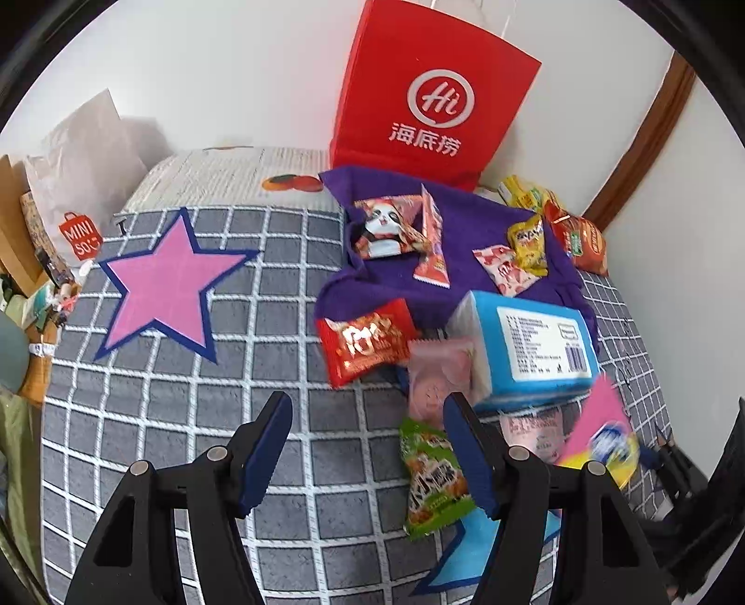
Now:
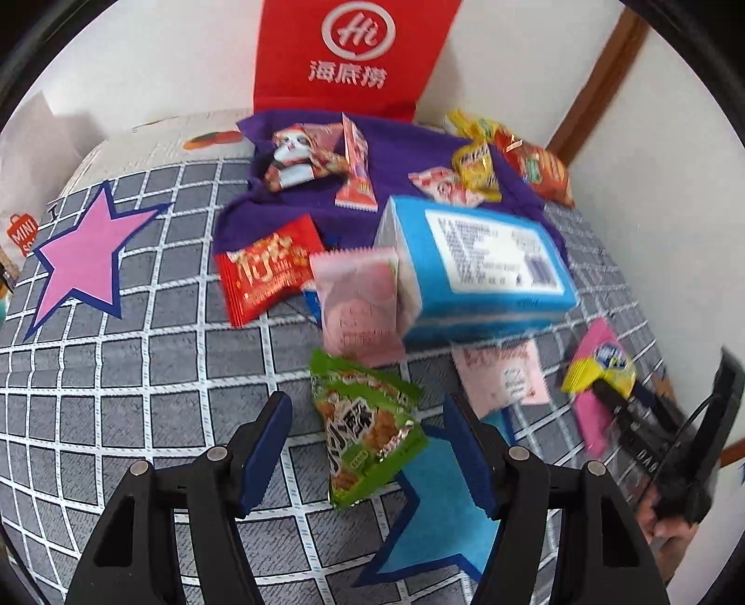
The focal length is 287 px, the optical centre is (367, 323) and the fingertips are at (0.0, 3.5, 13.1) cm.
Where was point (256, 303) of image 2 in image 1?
[356, 371]
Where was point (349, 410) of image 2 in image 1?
[436, 468]
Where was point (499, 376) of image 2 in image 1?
[533, 440]
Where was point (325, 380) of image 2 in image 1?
[411, 441]
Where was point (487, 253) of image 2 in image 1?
[539, 344]
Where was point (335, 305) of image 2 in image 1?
[422, 381]
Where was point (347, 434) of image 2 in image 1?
[433, 484]
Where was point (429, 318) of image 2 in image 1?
[492, 397]
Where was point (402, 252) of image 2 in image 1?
[477, 343]
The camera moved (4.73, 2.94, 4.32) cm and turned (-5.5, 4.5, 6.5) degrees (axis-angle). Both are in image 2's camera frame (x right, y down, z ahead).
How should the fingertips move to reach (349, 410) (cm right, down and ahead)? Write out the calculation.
Same point in image 1: (436, 468)
Lens distortion: too large to triangulate
Depth by eye ~ 12.4 cm
Right of the camera = (x - centre x) * depth / focal length = (349 - 367) * 12.4 / 287 = -0.8 cm
Down from the camera = (y - centre y) * depth / focal length = (410 - 323) * 12.4 / 287 = 3.8 cm
Offset = (right, down, depth) - fingertips = (-0.8, 3.8, 12.4) - (0.0, 3.5, 13.1) = (-0.8, 0.3, -0.7) cm
Between the fingers? yes
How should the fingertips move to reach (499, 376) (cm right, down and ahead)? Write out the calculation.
Same point in image 1: (533, 440)
Lens distortion: too large to triangulate
Depth by eye ~ 18.4 cm
Right of the camera ~ 9.3 cm
Down from the camera ~ 3.7 cm
Offset = (right, down, depth) - fingertips = (9.3, 3.7, 18.4) - (0.0, 3.5, 13.1) = (9.3, 0.2, 5.3) cm
Between the fingers? no
